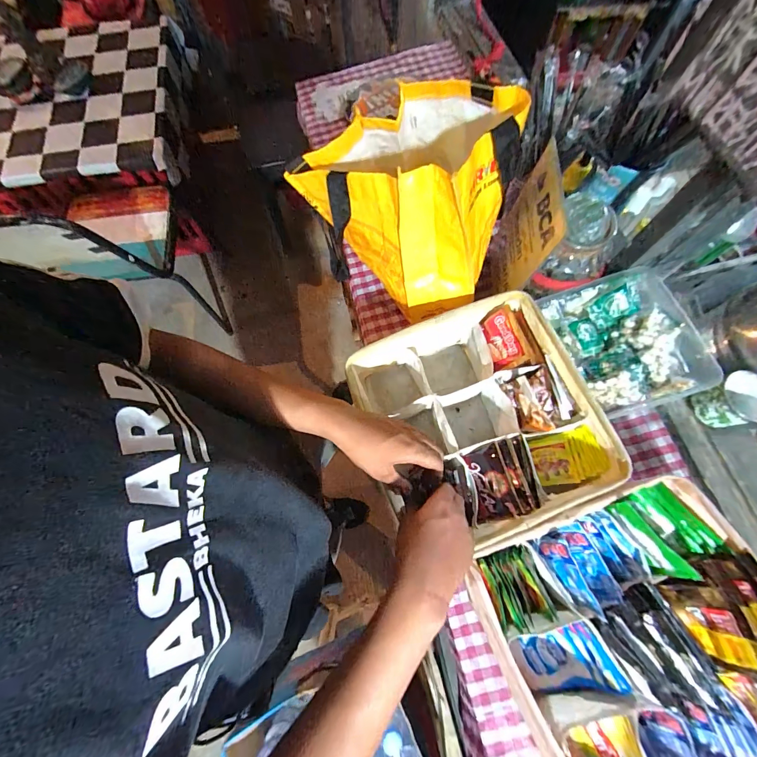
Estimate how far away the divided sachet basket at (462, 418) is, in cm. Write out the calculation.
Edge pixels: (425, 320), (548, 520)
True size ≈ 33.2 cm
Apparent size = sqrt((548 - 425)^2 + (520 - 320)^2) = 235 px
Focal length ≈ 340 px
Depth = focal length * true size / apparent size = 340 * 33.2 / 235 = 48.0 cm
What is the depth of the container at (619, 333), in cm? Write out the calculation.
Edge pixels: (537, 301), (722, 379)
True size ≈ 30.3 cm
Apparent size = sqrt((722 - 537)^2 + (379 - 301)^2) = 201 px
Depth = focal length * true size / apparent size = 340 * 30.3 / 201 = 51.3 cm
